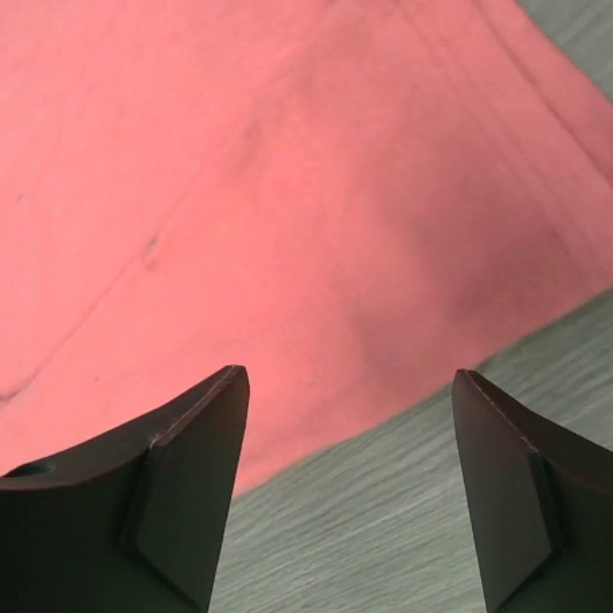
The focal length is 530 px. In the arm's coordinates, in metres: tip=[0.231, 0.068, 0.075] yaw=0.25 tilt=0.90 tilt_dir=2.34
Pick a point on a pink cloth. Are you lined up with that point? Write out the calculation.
Pink cloth: at (338, 198)
Where the gripper would land if lowered straight down: (434, 353)
Gap right in the picture: about -0.042 m
Gap up in the picture: about 0.060 m
Picture right, in the arm's axes = (cos(yaw), sin(yaw)) = (cos(0.25), sin(0.25)) = (0.969, 0.247)
Picture up, in the arm's axes = (-sin(yaw), cos(yaw)) = (-0.247, 0.969)
Move = gap right * picture right + gap up * picture up = -0.042 * (0.969, 0.247) + 0.060 * (-0.247, 0.969) = (-0.056, 0.048) m
Target = tip + move = (0.231, 0.068) + (-0.056, 0.048) = (0.175, 0.116) m
Length of the move = sqrt((-0.056)^2 + 0.048^2) = 0.074 m
Lined up (within 0.02 m)? 0.074 >= 0.02, so no
